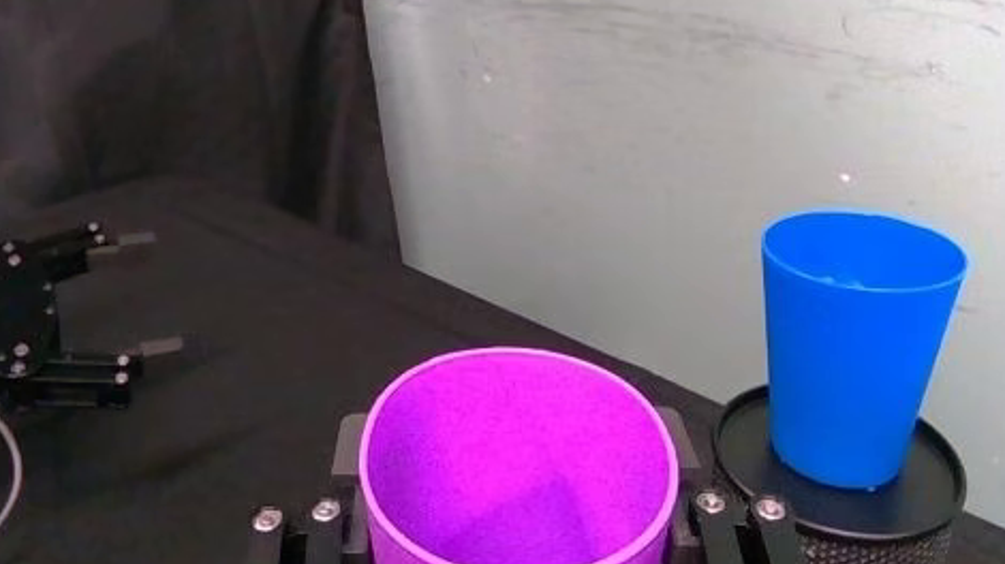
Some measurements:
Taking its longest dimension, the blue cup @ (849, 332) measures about 0.096 metres.
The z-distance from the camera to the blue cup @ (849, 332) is 0.262 metres.
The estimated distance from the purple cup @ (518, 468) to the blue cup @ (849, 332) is 0.146 metres.
